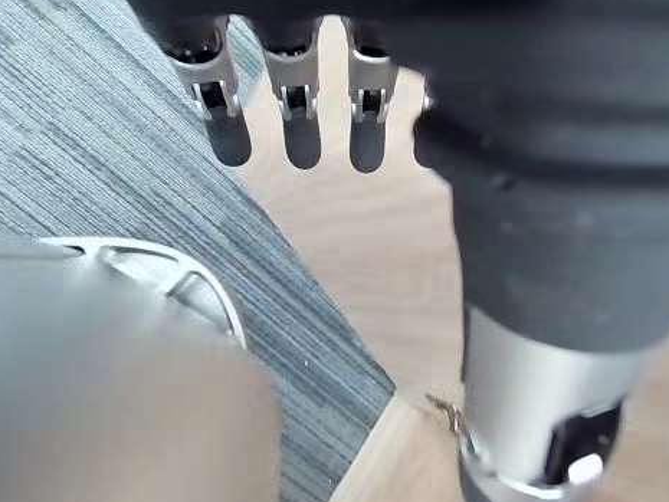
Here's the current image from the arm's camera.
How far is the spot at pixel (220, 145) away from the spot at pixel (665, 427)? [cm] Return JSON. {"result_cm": 28.5}
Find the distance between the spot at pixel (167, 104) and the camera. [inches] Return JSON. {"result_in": 23.3}
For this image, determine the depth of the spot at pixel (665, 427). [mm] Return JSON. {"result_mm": 247}
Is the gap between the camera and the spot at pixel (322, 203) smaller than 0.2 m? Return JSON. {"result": false}
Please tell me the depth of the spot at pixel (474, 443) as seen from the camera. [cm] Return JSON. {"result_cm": 7.8}
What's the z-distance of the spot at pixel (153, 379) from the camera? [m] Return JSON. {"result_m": 0.146}
